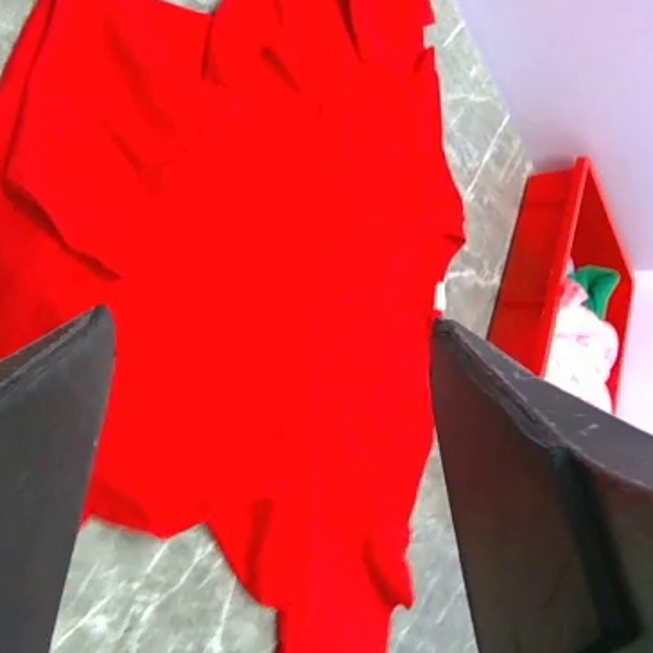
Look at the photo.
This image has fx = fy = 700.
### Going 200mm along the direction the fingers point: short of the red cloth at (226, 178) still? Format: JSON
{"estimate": true}

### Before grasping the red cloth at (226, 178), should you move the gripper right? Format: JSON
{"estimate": false}

